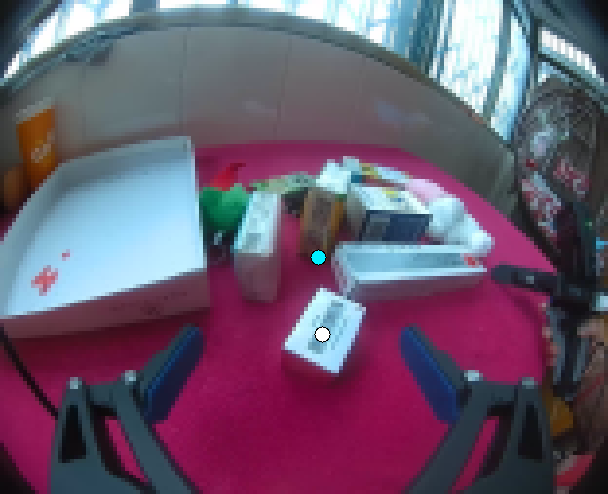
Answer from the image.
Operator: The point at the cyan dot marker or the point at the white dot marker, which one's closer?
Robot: the point at the white dot marker
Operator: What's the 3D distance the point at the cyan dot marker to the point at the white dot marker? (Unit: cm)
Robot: 9.0 cm
